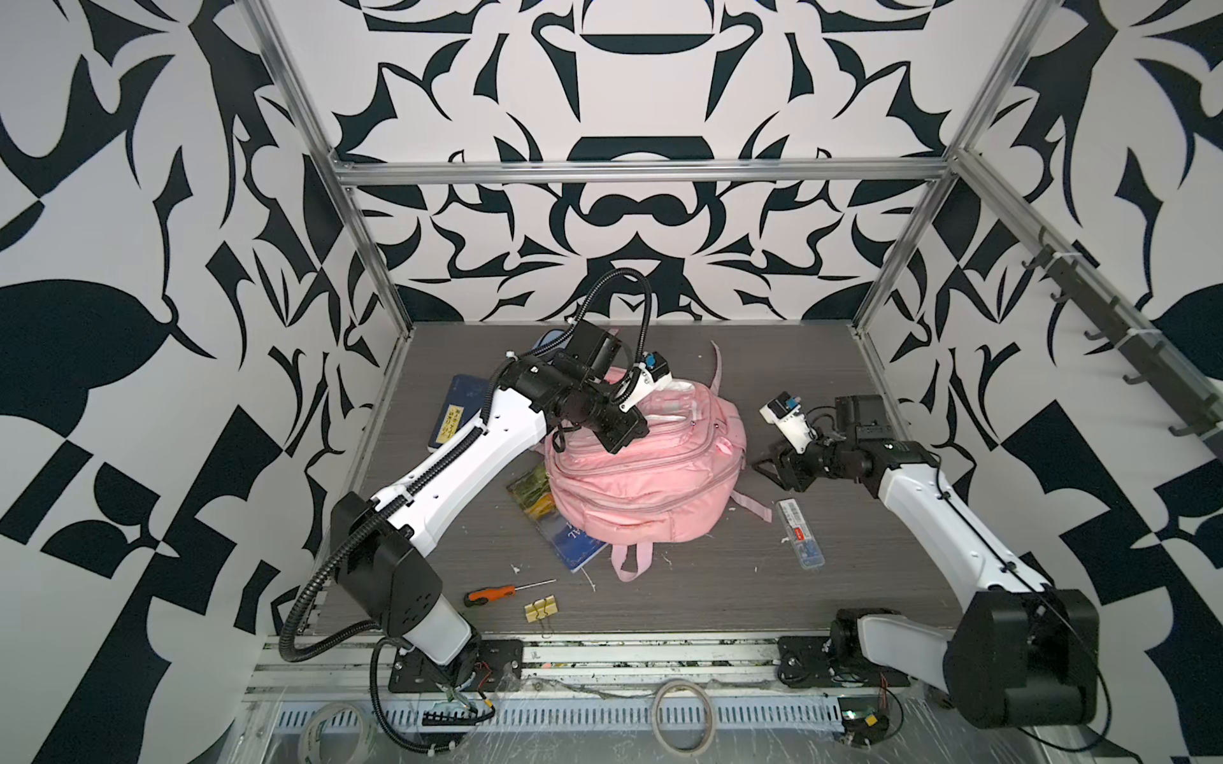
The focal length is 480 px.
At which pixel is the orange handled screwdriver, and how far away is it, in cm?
(474, 598), 79.8 cm
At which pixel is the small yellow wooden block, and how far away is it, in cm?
(536, 610), 78.8 cm
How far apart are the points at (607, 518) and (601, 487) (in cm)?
4.8
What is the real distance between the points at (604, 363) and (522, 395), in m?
0.14
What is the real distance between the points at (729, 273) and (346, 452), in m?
0.96
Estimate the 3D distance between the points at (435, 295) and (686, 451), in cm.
79.2
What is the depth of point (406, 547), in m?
0.41
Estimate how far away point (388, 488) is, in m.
0.45
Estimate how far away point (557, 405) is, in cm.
54.1
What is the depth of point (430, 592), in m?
0.48
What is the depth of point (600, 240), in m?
1.11
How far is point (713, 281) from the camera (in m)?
1.20
